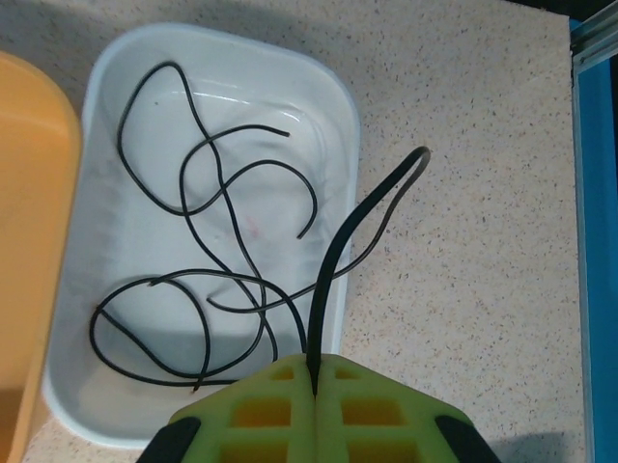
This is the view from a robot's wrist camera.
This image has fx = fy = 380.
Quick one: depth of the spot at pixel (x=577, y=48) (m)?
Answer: 0.415 m
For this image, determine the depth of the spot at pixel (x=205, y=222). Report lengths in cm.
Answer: 27.8 cm
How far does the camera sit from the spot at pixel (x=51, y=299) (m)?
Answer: 0.191 m
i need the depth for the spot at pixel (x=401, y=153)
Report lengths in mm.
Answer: 331 mm
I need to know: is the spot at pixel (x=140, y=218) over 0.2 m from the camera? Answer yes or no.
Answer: yes
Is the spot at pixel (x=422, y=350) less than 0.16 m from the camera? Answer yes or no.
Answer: no
